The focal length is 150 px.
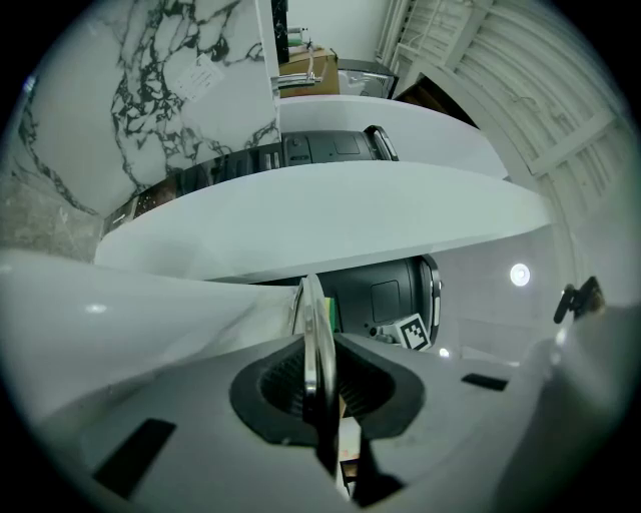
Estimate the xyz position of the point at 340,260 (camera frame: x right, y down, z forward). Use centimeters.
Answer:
(3.2, 0.6, 26.9)

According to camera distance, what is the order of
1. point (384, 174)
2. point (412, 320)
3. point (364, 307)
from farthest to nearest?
point (364, 307) → point (384, 174) → point (412, 320)

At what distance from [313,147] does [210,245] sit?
2.318 feet

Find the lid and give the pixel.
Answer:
[316, 335]

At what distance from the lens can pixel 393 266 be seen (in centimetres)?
57.7

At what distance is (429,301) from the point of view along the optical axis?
1.792 feet

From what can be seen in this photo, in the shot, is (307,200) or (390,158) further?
(390,158)

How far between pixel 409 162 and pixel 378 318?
540mm

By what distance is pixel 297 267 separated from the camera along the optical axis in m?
0.263

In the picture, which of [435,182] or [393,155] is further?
[393,155]

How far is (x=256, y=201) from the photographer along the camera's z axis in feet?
0.909

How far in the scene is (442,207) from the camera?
0.295 meters

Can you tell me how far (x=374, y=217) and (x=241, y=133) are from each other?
0.345m

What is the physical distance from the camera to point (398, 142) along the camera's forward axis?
0.931m

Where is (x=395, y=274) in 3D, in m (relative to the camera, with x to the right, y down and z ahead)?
(0.295, 0.070, 0.574)

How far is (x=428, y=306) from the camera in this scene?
551mm

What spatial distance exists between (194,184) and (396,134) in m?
1.366

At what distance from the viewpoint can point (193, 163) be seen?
11.30 inches
